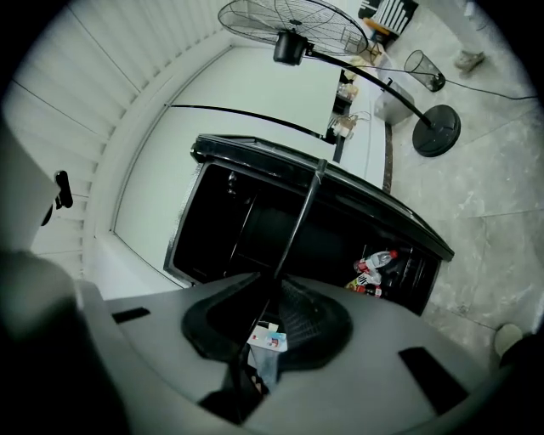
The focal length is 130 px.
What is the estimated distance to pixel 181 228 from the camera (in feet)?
1.03

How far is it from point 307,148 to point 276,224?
2.621ft

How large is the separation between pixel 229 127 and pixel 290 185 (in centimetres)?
113.7

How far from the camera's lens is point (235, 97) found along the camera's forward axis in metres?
1.07

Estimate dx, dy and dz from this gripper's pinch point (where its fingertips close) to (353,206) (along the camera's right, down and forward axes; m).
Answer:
(0.202, -0.070, 0.171)

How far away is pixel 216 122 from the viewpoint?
1.06m

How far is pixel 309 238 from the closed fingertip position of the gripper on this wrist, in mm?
559

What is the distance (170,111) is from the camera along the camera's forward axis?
1.09 meters

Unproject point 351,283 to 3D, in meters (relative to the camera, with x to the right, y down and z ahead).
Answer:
(0.383, 0.335, 0.516)

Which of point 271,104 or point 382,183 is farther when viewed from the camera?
point 271,104

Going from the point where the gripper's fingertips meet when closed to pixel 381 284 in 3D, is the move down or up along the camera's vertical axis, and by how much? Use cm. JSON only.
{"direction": "down", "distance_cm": 24.4}

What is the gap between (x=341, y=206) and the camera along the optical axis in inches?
11.59

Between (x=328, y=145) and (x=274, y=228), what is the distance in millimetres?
951

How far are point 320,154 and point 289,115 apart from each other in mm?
479

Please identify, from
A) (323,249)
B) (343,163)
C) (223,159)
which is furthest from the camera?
(343,163)

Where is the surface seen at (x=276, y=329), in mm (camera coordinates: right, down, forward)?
(30, 748, 665)

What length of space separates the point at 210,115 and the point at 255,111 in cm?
48.1

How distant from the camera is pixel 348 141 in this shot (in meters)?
1.04

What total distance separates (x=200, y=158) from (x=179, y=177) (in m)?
0.96

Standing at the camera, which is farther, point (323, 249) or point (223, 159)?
point (323, 249)

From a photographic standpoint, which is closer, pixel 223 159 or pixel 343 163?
pixel 223 159

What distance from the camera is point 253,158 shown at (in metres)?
0.28

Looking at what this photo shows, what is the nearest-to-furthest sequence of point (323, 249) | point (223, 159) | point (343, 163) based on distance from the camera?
point (223, 159) < point (323, 249) < point (343, 163)

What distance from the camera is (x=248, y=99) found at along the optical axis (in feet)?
3.49

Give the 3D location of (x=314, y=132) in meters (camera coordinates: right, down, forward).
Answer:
(0.390, -0.755, 1.045)

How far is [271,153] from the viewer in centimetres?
26.4

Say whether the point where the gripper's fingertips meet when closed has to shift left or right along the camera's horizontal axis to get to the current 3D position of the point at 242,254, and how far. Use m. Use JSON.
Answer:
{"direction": "left", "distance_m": 0.144}
